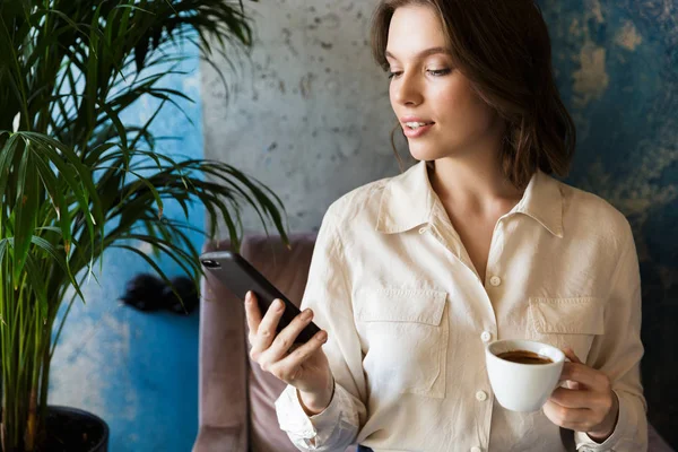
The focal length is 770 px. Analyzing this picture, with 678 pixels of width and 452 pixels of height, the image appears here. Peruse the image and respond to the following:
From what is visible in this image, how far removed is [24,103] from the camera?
1.21 metres

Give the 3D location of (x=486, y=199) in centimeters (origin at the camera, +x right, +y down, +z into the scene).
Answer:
(27, -5, 142)

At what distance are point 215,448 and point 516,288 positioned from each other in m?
0.74

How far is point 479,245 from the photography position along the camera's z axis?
4.52 ft

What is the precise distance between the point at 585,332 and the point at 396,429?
1.20 feet

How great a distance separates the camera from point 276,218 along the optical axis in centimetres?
151

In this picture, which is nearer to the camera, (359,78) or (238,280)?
(238,280)

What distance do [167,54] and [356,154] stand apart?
0.50 metres

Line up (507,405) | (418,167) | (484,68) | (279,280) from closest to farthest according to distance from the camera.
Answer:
(507,405) → (484,68) → (418,167) → (279,280)

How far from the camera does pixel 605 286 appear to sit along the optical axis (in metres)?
1.36

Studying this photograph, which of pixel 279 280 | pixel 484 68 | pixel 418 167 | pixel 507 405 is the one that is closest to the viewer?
pixel 507 405

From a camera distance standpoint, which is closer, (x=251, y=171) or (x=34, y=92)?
(x=34, y=92)

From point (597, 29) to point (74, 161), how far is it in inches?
49.9

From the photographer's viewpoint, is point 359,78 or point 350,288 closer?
point 350,288

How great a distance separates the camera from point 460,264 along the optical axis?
1.32m

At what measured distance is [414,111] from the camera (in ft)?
4.09

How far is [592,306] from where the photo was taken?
4.35 ft

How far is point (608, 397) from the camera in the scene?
114 cm

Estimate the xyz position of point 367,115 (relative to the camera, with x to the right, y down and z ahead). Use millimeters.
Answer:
(70, -269, 1870)

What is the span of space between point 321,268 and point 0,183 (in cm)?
55

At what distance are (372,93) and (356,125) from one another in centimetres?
9

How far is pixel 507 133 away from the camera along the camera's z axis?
4.60ft

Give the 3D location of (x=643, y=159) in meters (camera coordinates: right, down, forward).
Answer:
(0.74, -0.16, 1.86)
